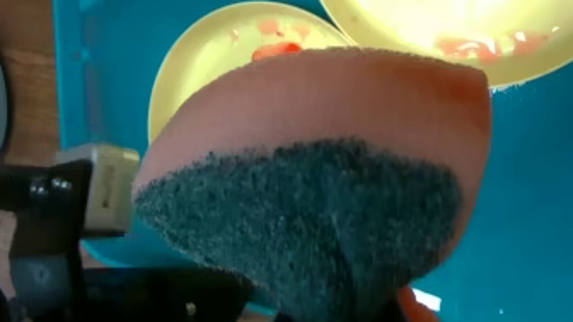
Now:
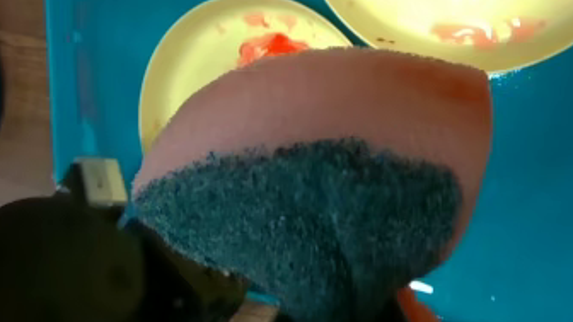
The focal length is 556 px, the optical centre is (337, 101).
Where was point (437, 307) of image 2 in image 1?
[446, 321]
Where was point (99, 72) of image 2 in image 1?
[107, 88]
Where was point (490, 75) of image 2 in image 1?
[492, 84]
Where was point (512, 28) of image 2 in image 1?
[516, 42]
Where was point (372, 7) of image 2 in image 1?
[376, 22]
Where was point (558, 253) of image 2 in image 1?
[566, 264]
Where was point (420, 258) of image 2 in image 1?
on the gripper
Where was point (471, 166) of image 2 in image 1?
on the gripper
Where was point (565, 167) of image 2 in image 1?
[571, 179]
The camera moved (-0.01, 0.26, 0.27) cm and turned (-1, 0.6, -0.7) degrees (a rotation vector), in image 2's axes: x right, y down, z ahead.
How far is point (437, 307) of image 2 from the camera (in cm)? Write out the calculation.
In image 1: (446, 321)
Lens distortion: small
With the camera's turn undone = (446, 321) rotated by (1, -0.6, 0.7) degrees = (437, 311)
Shift in y = 311 - 307 = 4 px, too small to triangulate
Estimated depth ~ 34.3 cm
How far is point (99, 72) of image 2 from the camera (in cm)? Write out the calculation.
In image 1: (107, 88)
Lens distortion: small
With the camera's turn undone = (107, 88) rotated by (1, -0.6, 0.7) degrees = (100, 75)
Shift in y = 75 - 72 = 3 px, too small to triangulate
Estimated depth ~ 42.4 cm
